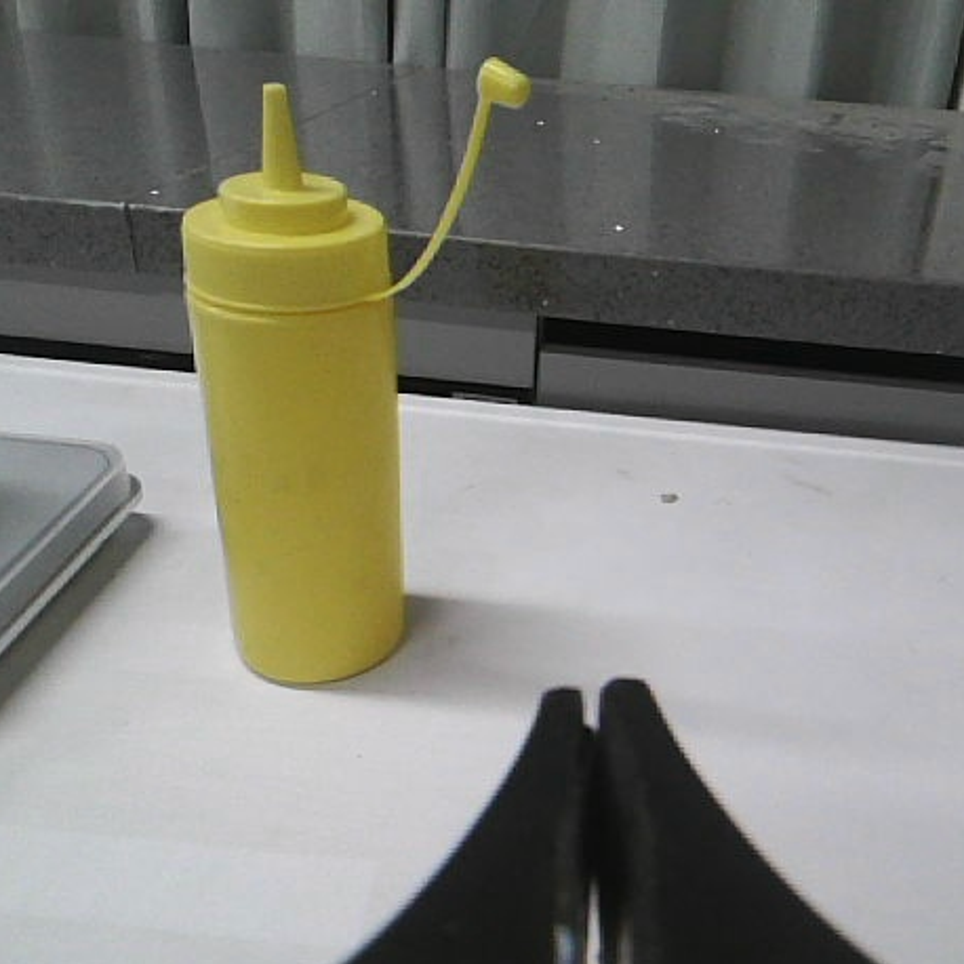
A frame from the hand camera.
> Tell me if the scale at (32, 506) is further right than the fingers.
no
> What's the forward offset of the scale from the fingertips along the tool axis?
The scale lies ahead of the gripper tips, along the gripper axis, by 27.1 centimeters.
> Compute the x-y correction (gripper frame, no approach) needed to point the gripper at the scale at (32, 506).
In the gripper's own frame, pointing the fingers straight at the scale at (32, 506) calls for a shift of 21.9 centimeters left and 7.8 centimeters down.
